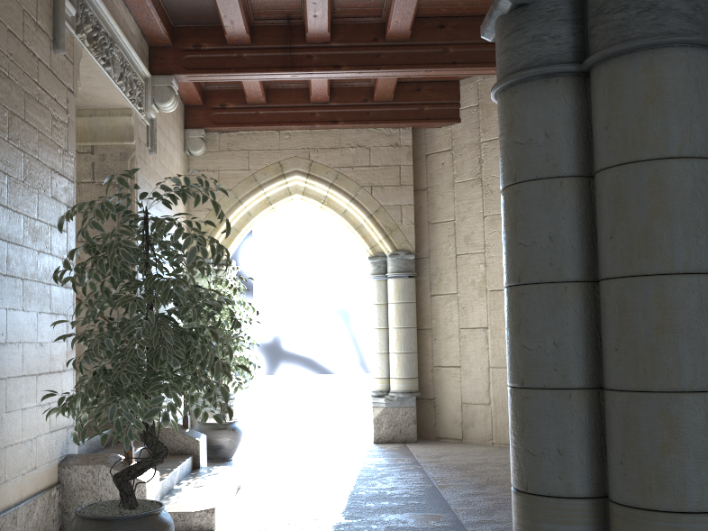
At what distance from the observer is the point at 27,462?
3.30m

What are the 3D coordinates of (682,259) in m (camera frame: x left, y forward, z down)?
(-0.65, 1.60, -0.01)

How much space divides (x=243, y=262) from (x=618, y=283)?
784 centimetres

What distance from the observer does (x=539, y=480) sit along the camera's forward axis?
5.75 feet

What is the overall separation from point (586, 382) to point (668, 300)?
0.85 ft

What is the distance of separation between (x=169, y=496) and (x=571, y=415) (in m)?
3.09

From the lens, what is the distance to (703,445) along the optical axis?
5.15 ft

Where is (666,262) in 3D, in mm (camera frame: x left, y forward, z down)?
(-618, 1610, -5)

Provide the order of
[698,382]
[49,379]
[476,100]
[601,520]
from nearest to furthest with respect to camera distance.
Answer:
[698,382] → [601,520] → [49,379] → [476,100]

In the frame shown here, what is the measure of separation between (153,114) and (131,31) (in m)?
0.64

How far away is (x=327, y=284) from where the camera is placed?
9.30 metres

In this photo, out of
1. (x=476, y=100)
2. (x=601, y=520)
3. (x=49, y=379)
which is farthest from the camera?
(x=476, y=100)

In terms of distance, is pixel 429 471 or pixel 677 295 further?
pixel 429 471

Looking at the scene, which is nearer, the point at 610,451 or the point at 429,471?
the point at 610,451

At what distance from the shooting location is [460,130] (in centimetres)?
747

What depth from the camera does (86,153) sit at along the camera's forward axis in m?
5.41

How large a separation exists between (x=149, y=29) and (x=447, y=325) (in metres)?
3.69

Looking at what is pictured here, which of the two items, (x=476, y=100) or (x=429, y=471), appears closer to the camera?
(x=429, y=471)

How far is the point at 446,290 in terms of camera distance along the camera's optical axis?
7.48 metres

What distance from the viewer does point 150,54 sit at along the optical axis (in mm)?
5918

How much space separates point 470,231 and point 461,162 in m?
0.65

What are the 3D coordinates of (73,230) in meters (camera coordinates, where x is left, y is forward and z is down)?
(1.43, 4.02, -0.18)

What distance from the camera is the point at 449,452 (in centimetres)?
666
